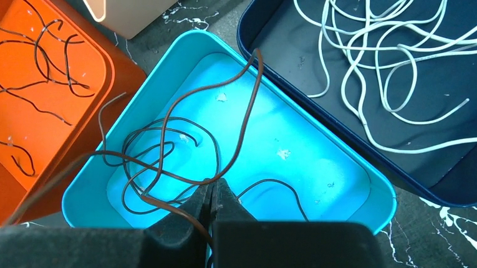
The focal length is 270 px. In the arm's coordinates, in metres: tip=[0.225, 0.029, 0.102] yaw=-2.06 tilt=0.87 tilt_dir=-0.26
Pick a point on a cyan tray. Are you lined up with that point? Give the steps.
Cyan tray: at (317, 162)
Where the gripper would land if lowered vertically: (243, 169)
Gap right in the picture ~ 0.063 m
Gap up in the picture ~ 0.007 m
Picture right, in the arm's axes = (cos(yaw), sin(yaw)) = (cos(-2.06), sin(-2.06)) = (-0.470, -0.883)
Picture up, in the arm's axes = (-sin(yaw), cos(yaw)) = (0.883, -0.470)
Move = gap right * picture right + gap up * picture up = 0.063 * (-0.470, -0.883) + 0.007 * (0.883, -0.470) = (-0.023, -0.059) m
New position = tip + move = (0.225, 0.029) + (-0.023, -0.059) = (0.202, -0.030) m
Distance to move = sqrt((-0.023)**2 + (-0.059)**2) = 0.063 m
Lined up (within 0.02 m)? 0.063 >= 0.02, so no
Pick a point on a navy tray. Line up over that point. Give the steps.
Navy tray: at (274, 37)
Where the gripper would land if lowered vertically: (243, 169)
Gap right in the picture ~ 0.027 m
Gap up in the picture ~ 0.111 m
Picture right, in the arm's axes = (cos(yaw), sin(yaw)) = (cos(-2.06), sin(-2.06)) = (-0.470, -0.883)
Picture up, in the arm's axes = (-sin(yaw), cos(yaw)) = (0.883, -0.470)
Move = gap right * picture right + gap up * picture up = 0.027 * (-0.470, -0.883) + 0.111 * (0.883, -0.470) = (0.085, -0.076) m
New position = tip + move = (0.225, 0.029) + (0.085, -0.076) = (0.310, -0.047) m
Distance to move = sqrt(0.085**2 + (-0.076)**2) = 0.114 m
Already lined up (within 0.02 m)? 0.114 >= 0.02, so no
